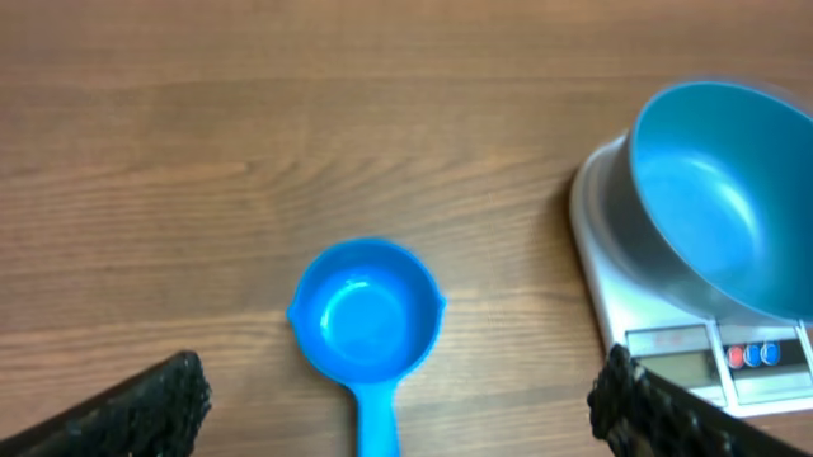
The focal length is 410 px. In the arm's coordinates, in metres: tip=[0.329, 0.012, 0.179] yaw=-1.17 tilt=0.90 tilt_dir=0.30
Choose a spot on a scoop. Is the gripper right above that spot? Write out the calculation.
Scoop: at (365, 311)
Where the gripper would land: (373, 402)
Gap right in the picture ~ -0.005 m
Gap up in the picture ~ 0.060 m
Picture right, in the arm's axes = (cos(yaw), sin(yaw)) = (cos(-1.17), sin(-1.17)) = (0.390, -0.921)
Picture up, in the arm's axes = (-sin(yaw), cos(yaw)) = (0.921, 0.390)
Move = gap right * picture right + gap up * picture up = -0.005 * (0.390, -0.921) + 0.060 * (0.921, 0.390) = (0.053, 0.028) m
New position = tip + move = (0.329, 0.012) + (0.053, 0.028) = (0.382, 0.040) m
Distance to move = sqrt(0.053**2 + 0.028**2) = 0.060 m
Lined up (within 0.02 m)? 0.060 >= 0.02, so no
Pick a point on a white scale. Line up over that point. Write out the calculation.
White scale: at (741, 366)
Where the gripper would land: (373, 402)
Gap right in the picture ~ 0.260 m
Gap up in the picture ~ 0.028 m
Picture right, in the arm's axes = (cos(yaw), sin(yaw)) = (cos(-1.17), sin(-1.17)) = (0.390, -0.921)
Picture up, in the arm's axes = (-sin(yaw), cos(yaw)) = (0.921, 0.390)
Move = gap right * picture right + gap up * picture up = 0.260 * (0.390, -0.921) + 0.028 * (0.921, 0.390) = (0.127, -0.229) m
New position = tip + move = (0.329, 0.012) + (0.127, -0.229) = (0.456, -0.217) m
Distance to move = sqrt(0.127**2 + (-0.229)**2) = 0.262 m
Already lined up (within 0.02 m)? 0.262 >= 0.02, so no
